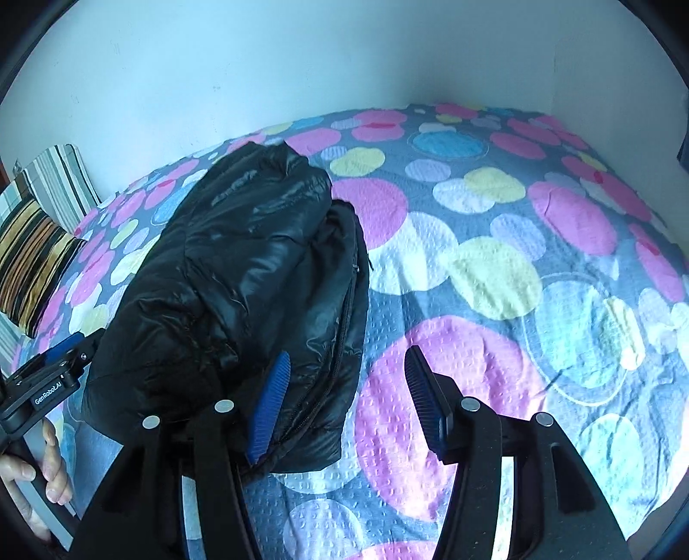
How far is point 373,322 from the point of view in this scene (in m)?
0.224

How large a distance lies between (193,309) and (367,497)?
156 mm

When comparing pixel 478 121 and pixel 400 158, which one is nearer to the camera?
pixel 400 158

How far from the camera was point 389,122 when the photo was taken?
0.540m

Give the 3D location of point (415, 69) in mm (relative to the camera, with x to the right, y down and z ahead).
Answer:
(192, -631, 550)

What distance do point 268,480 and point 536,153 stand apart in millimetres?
667

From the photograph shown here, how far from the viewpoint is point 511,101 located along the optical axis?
0.580 meters

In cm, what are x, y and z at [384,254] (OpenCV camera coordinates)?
(3.8, -3.6, 27.9)

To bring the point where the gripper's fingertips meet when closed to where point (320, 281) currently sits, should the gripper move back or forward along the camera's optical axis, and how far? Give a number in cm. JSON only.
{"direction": "forward", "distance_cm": 3.8}

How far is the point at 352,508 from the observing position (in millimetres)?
127

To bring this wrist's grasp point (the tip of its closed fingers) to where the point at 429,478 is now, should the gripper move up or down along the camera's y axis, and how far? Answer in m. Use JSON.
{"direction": "down", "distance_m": 0.087}

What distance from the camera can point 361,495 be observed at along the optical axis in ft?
0.436

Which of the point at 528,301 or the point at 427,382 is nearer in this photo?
the point at 427,382

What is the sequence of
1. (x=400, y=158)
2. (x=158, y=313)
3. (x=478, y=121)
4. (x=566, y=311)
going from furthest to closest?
(x=478, y=121)
(x=400, y=158)
(x=566, y=311)
(x=158, y=313)

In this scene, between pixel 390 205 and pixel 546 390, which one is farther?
pixel 390 205

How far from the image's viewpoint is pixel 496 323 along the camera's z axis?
19.9cm

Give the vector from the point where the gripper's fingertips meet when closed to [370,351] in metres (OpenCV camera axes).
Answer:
(0.016, 0.013, 0.077)

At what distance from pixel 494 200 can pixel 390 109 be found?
489 mm

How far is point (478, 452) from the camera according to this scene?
0.051m

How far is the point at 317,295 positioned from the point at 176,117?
2.983 feet

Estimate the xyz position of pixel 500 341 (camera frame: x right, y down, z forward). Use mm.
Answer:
(123, 43, 186)

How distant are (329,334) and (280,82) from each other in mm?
775

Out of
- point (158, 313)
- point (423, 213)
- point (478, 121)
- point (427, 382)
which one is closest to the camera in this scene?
point (427, 382)

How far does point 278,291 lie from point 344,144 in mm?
441

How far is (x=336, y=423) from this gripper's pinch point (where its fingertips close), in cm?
5.1

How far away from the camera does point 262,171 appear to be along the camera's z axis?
0.631ft

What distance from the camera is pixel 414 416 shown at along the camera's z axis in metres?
0.164
